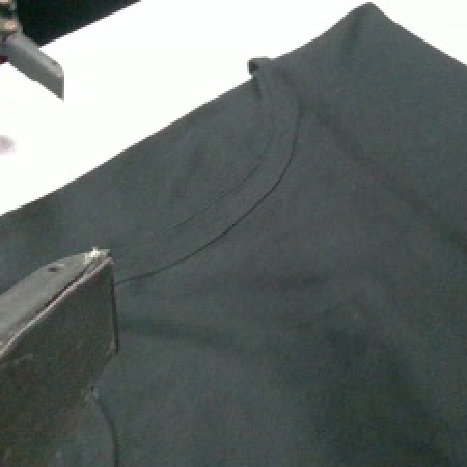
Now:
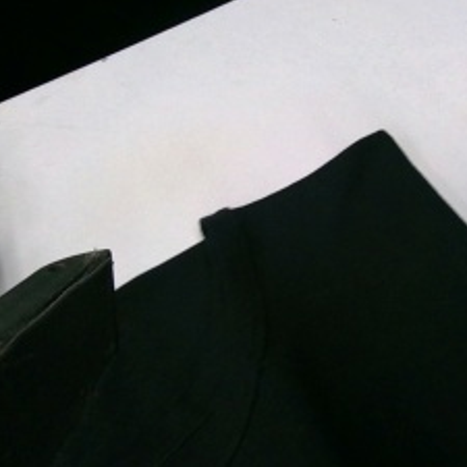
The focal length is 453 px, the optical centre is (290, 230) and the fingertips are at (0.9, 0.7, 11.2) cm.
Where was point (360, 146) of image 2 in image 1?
[352, 18]
